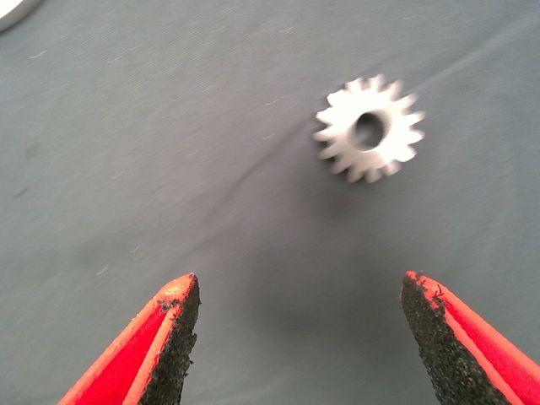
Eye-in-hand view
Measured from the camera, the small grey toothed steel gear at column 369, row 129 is 0.143 metres away.
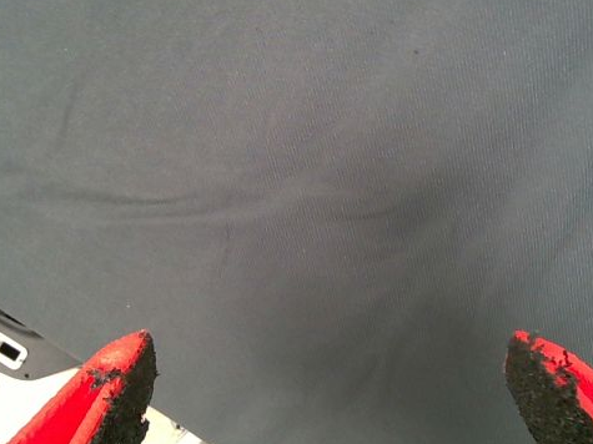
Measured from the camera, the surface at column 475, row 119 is 0.173 metres away.
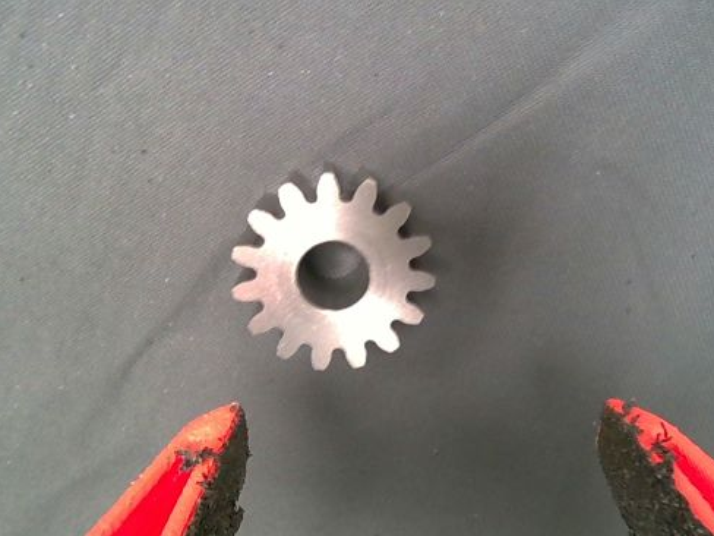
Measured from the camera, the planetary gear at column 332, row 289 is 0.132 metres away.
